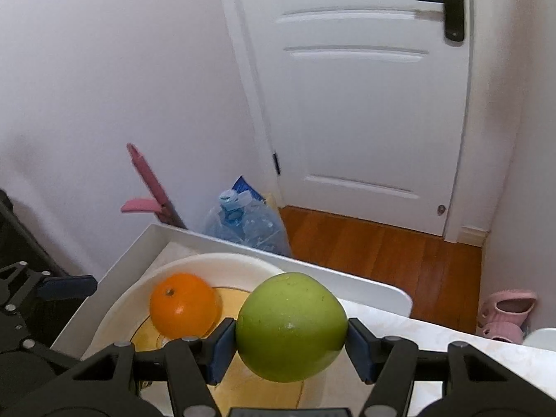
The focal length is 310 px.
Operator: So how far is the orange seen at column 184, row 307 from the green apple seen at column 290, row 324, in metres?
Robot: 0.133
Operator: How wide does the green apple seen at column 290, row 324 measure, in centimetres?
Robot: 4.5
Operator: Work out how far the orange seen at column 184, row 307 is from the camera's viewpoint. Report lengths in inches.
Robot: 8.8
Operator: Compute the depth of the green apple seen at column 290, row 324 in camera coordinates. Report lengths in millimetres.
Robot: 117
